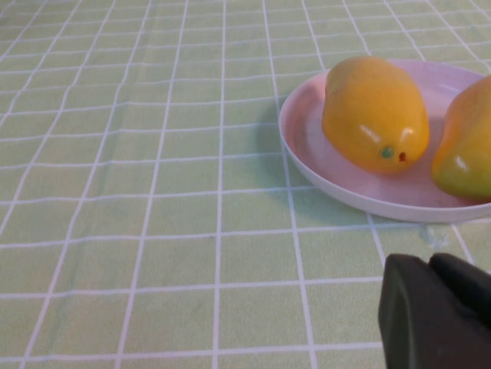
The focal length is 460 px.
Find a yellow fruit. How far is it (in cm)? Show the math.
Location: (375, 111)
Edge pixels: (323, 115), (426, 115)
Size in pixels = 426 - 323 = 103 px
Actual size ~ 6.5 cm
Depth = focal length * actual size / size in pixels = 460 * 6.5 / 103 = 29.0 cm
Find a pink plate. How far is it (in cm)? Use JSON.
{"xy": [307, 147], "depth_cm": 35.5}
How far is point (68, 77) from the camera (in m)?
0.472
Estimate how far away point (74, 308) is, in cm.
26.3
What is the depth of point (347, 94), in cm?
30.6
